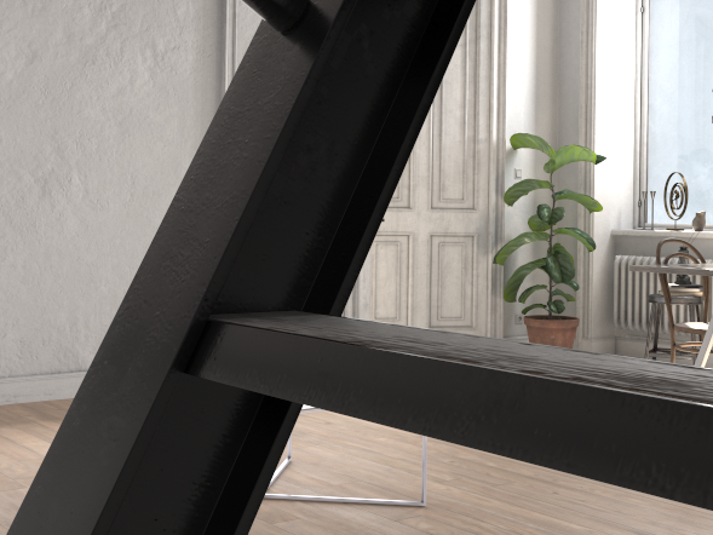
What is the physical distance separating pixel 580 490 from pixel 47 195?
3.24 m

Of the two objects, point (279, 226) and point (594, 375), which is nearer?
point (594, 375)

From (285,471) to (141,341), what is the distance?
386 cm

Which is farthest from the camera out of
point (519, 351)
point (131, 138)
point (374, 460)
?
point (131, 138)

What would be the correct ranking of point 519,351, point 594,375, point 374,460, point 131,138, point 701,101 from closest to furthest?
point 594,375 → point 519,351 → point 374,460 → point 131,138 → point 701,101

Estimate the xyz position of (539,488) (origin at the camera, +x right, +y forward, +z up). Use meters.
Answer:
(0.69, 4.11, -0.83)

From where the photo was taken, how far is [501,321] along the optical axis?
786 centimetres

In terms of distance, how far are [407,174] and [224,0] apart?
199cm

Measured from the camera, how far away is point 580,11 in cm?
800

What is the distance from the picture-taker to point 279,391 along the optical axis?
0.45 metres

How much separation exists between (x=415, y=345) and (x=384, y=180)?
169 mm

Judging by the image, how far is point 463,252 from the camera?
779cm

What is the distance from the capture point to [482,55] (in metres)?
7.74

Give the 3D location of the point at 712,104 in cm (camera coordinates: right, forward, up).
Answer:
(257, 772, 118)

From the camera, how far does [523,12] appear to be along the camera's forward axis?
7.92m

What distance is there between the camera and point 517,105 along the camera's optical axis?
312 inches

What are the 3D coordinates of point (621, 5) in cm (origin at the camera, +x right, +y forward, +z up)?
(201, 805, 199)

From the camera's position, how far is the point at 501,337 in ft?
25.8

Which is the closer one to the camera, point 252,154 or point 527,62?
point 252,154

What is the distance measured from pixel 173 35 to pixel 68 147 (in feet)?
3.03

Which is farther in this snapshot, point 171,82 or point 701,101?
point 701,101

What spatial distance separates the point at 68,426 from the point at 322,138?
20cm

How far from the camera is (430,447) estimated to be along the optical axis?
480cm
